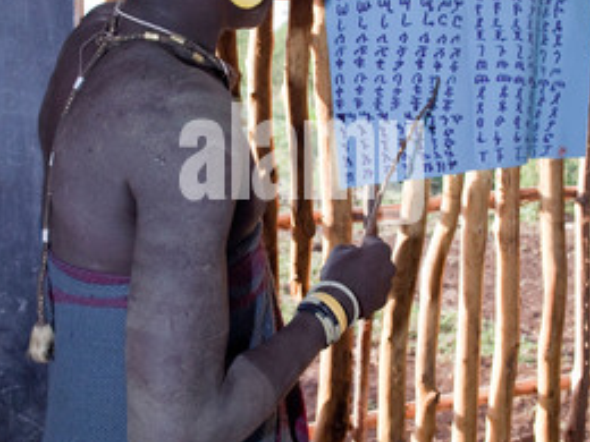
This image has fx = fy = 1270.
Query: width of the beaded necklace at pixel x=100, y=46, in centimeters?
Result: Something like 17.3 centimeters.
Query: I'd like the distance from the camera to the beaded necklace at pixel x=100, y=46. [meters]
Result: I'd estimate 1.293 meters.
